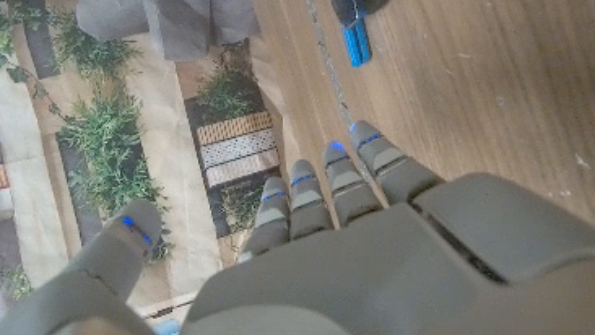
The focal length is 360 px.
Going by depth from the camera, is the point at (x=4, y=10) the nearer one relative to the point at (x=545, y=129)?
Answer:
No.
How far back from the lens is the point at (x=293, y=59)? Roughly is fine.
Answer:
463mm.
What's the depth to the point at (x=264, y=15)? Roughly is fine.
Answer:
538mm.
camera to the point at (x=329, y=137) distance pls
Roughly is fine.
Answer:
426mm.
